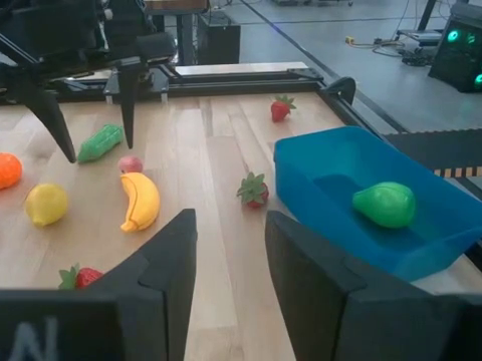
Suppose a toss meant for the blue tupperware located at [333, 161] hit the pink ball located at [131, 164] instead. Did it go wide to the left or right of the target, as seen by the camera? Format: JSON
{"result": "left"}

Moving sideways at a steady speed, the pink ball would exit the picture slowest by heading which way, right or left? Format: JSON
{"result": "right"}

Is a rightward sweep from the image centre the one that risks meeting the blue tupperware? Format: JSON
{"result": "yes"}

